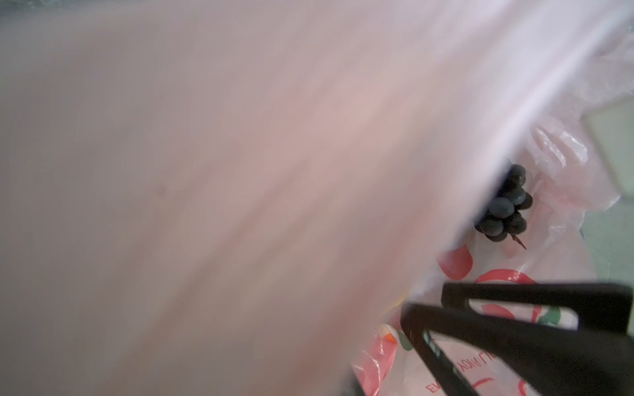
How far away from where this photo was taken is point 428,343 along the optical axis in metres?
0.11

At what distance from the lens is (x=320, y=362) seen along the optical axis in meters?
0.07

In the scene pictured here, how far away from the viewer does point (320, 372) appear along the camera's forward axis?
0.215 ft
